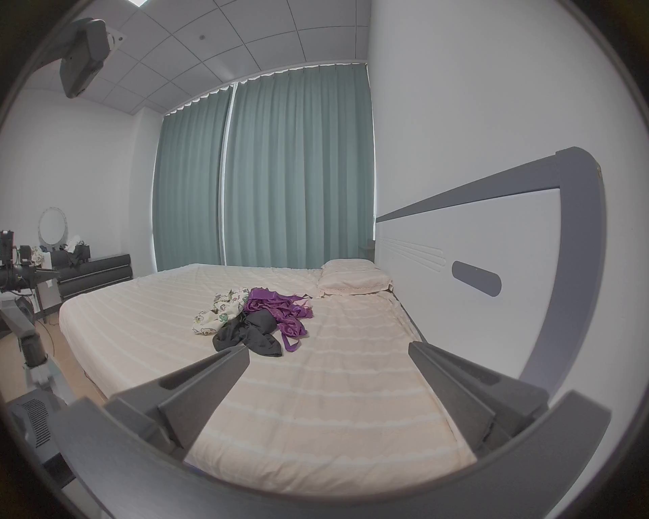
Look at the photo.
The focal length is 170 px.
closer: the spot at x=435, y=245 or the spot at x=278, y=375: The spot at x=278, y=375.
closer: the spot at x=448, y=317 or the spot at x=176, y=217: The spot at x=448, y=317.
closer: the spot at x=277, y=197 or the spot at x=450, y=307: The spot at x=450, y=307.
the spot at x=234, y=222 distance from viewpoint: 1969 millimetres.
